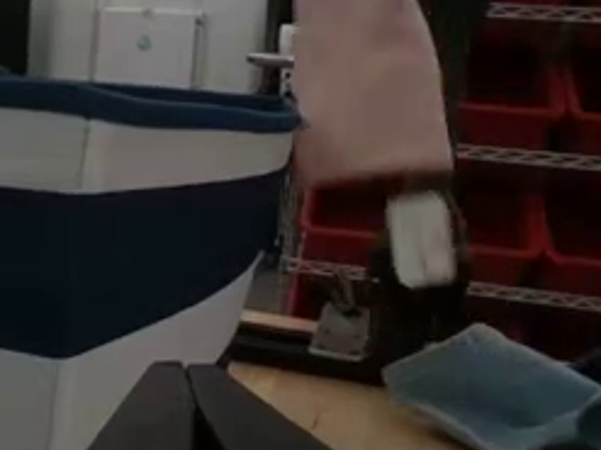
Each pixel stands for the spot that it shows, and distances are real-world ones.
How far is point (227, 229) to point (195, 10)? Reply in plain English.
It's about 3.58 meters.
From the camera's point of view, which is nearer: point (402, 363) or point (195, 10)? Reply in plain English.
Going with point (402, 363).
Give the depth of point (565, 64) relative to the camera. Reply in plain English.
Approximately 2.01 meters.
